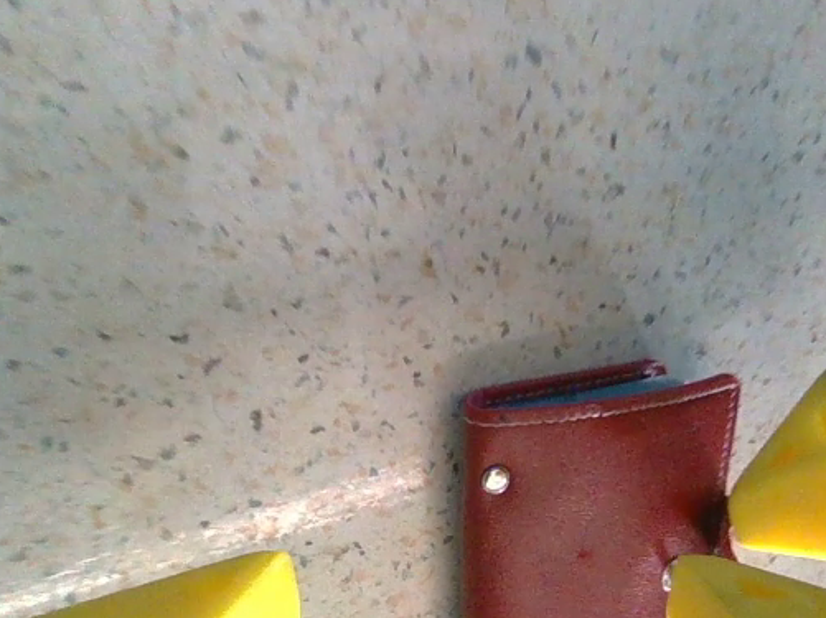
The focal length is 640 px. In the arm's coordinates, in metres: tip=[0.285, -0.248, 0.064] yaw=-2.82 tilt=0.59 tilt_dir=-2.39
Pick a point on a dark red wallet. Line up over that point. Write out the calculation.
Dark red wallet: at (592, 490)
Going straight down, the gripper lands at: (350, 457)
Error right in the picture ≈ 0.053 m
Error up in the picture ≈ -0.014 m
Picture right, in the arm's axes = (cos(yaw), sin(yaw)) = (cos(-2.82), sin(-2.82)) = (-0.949, -0.316)
Picture up, in the arm's axes = (-sin(yaw), cos(yaw)) = (0.316, -0.949)
Move = error right · picture right + error up · picture up = 0.053 · (-0.949, -0.316) + (-0.014) · (0.316, -0.949) = (-0.055, -0.003) m
New position = tip + move = (0.285, -0.248) + (-0.055, -0.003) = (0.230, -0.251) m
Length of the move = √((-0.055)² + (-0.003)²) = 0.055 m
Lined up already (within 0.02 m)? 0.055 ≥ 0.02, so no
